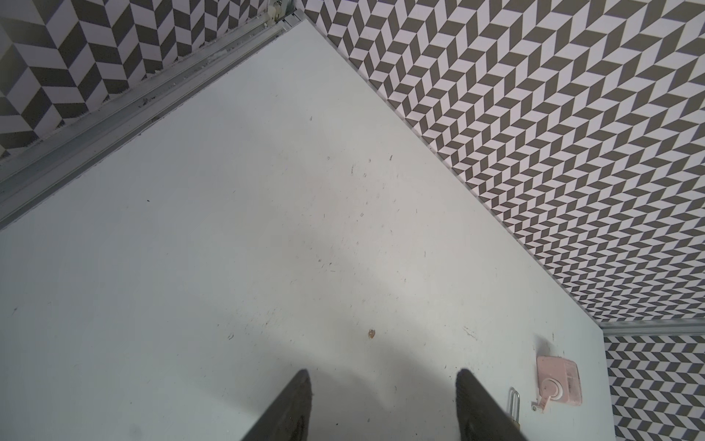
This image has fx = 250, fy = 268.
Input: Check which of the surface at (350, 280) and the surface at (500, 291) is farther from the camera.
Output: surface at (500, 291)
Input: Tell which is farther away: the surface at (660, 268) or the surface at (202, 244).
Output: surface at (660, 268)
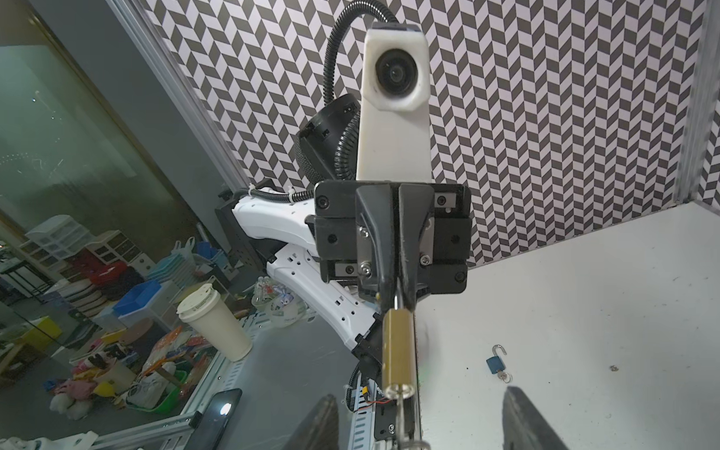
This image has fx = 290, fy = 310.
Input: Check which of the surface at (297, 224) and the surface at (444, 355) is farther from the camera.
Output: surface at (444, 355)
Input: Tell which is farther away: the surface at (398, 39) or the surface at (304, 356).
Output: surface at (304, 356)
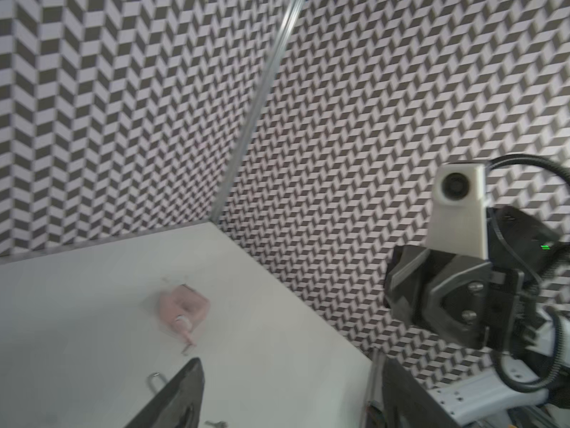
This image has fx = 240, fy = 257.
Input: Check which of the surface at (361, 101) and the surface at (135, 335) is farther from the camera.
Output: surface at (361, 101)
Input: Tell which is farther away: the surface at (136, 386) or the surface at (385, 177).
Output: surface at (385, 177)
